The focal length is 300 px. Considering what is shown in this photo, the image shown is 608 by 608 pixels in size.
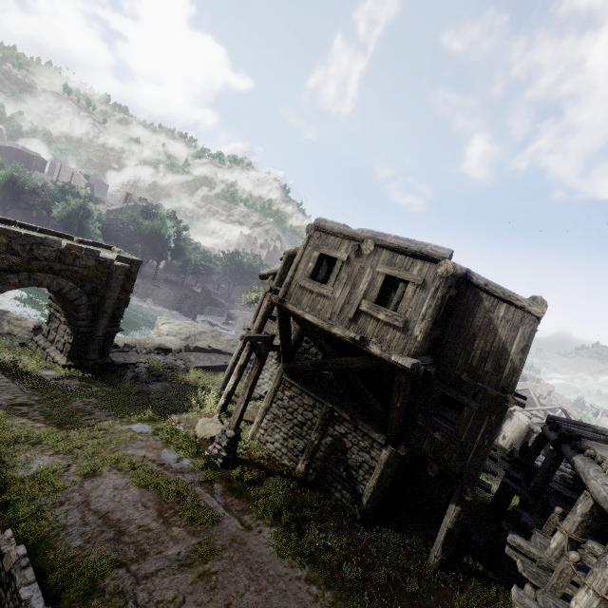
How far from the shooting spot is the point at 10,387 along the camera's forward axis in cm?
1087

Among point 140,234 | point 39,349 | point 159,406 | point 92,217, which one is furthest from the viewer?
point 140,234

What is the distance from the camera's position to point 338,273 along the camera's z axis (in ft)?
30.9

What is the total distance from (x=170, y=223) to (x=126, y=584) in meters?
52.4

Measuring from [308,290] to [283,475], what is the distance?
6503 millimetres

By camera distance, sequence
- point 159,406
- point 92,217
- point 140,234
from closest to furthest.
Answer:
point 159,406, point 92,217, point 140,234

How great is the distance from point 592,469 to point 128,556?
10742 millimetres

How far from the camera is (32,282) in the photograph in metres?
11.8

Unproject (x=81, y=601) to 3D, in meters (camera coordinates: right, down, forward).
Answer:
(-3.82, 5.11, 5.21)

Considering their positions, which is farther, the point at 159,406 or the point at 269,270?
the point at 269,270

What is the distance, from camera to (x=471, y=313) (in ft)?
30.9

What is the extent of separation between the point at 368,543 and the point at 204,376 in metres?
13.0

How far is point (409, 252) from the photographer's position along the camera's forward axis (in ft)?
27.3

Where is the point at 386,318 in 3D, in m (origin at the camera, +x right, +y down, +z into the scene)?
(2.24, 0.40, 8.27)

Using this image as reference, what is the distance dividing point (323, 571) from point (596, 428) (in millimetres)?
13491

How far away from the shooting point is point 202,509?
790 centimetres

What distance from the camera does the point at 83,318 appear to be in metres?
13.9

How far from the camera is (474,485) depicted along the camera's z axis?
8.69m

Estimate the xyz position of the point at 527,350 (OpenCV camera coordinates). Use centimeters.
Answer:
(628, 129, 854)

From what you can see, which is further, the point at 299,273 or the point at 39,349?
the point at 39,349

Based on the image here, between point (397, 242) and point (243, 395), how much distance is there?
22.7ft

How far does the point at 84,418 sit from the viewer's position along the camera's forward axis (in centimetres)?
1017

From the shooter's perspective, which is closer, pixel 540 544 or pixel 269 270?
pixel 540 544
